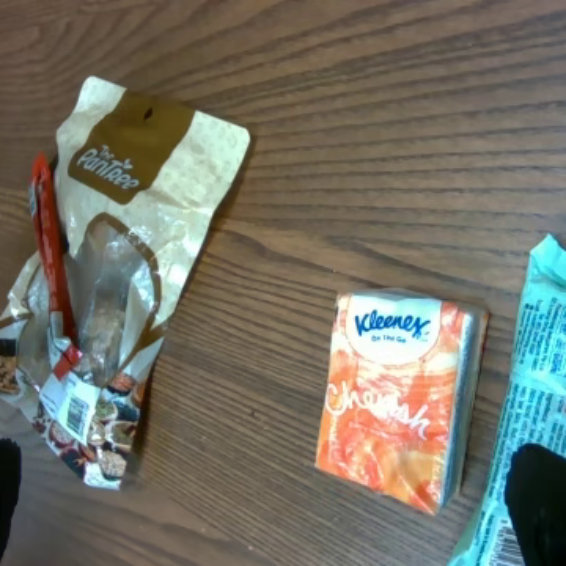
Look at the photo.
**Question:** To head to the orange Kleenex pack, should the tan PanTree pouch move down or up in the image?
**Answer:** down

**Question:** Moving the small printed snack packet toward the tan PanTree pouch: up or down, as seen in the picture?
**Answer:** up

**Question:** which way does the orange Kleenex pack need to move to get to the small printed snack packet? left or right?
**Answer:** left

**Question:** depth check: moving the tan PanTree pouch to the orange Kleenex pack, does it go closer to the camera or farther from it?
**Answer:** closer

